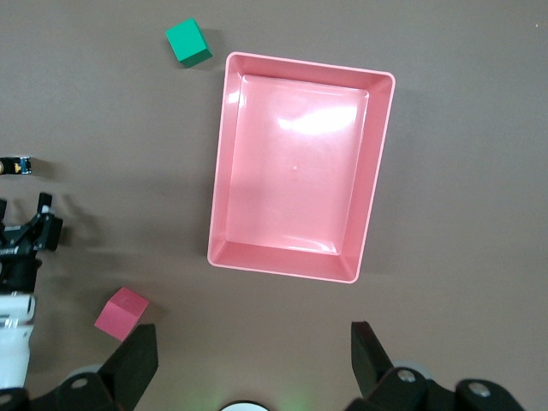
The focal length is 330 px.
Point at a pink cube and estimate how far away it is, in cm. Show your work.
Pixel: (124, 308)
Edges: (106, 303), (136, 322)
Size in the image = √((136 - 106)² + (322 - 303)²) = 36 px
Physical size ≈ 6.3 cm
Depth = focal length · physical size / size in the image = 330 · 6.3 / 36 = 57.8 cm
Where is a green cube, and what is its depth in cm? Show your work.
Pixel: (185, 38)
Edges: (173, 51), (203, 36)
Size in the image = √((203 - 173)² + (51 - 36)²) = 34 px
Physical size ≈ 5.2 cm
Depth = focal length · physical size / size in the image = 330 · 5.2 / 34 = 50.5 cm
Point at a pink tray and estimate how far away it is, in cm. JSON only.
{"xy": [303, 124], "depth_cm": 57.7}
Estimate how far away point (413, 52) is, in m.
0.550
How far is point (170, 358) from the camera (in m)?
0.677
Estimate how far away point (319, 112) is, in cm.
57.2
